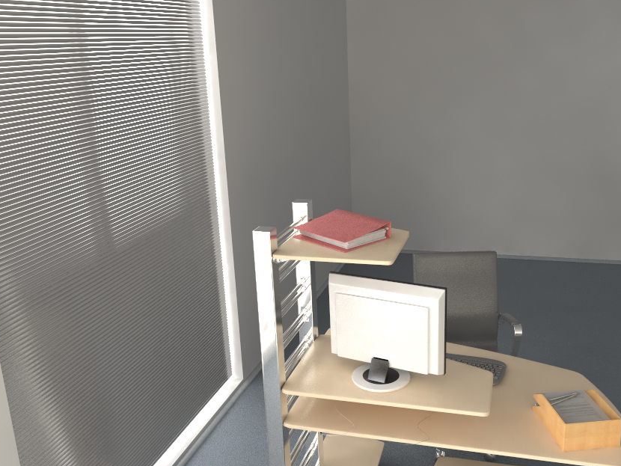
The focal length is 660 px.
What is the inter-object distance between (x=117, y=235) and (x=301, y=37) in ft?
9.44

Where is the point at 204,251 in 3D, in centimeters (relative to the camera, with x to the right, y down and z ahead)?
(-65, 11, 409)

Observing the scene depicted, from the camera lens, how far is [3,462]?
247 cm

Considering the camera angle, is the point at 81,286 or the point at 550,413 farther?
the point at 81,286

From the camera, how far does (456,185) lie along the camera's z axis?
6.86m

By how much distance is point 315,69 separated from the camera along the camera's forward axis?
19.1ft

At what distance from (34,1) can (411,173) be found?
4.85 metres

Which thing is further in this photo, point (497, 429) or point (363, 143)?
point (363, 143)

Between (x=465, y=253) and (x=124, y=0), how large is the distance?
2.25m

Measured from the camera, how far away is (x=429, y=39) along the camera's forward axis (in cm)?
654

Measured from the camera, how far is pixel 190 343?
3.96m

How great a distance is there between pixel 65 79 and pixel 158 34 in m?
0.81

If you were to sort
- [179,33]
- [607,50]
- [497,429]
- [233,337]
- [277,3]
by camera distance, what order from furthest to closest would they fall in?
1. [607,50]
2. [277,3]
3. [233,337]
4. [179,33]
5. [497,429]

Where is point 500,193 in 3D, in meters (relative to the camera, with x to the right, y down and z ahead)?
(1.95, -0.41, 6.74)

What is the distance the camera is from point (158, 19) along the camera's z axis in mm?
3474

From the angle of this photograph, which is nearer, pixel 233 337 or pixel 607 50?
pixel 233 337

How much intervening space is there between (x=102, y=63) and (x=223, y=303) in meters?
1.85

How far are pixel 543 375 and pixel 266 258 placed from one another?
1.45 m

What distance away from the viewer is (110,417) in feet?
10.6

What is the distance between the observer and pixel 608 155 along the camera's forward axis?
20.8 feet

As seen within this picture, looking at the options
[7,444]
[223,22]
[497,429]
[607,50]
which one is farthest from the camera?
[607,50]

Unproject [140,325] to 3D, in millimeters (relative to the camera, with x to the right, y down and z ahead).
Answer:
(-869, 475, 3428)

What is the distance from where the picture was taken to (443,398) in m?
2.60
